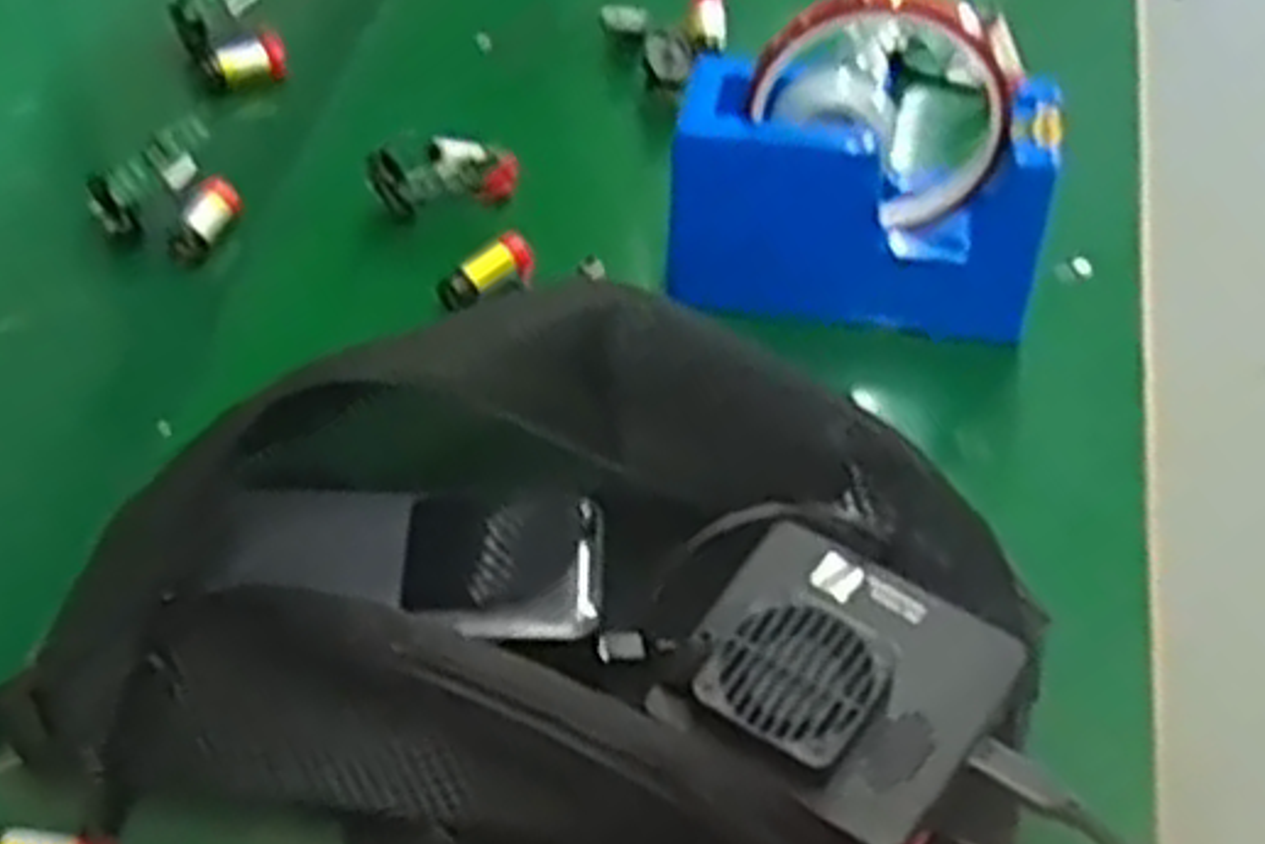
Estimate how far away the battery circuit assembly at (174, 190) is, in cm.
59.8
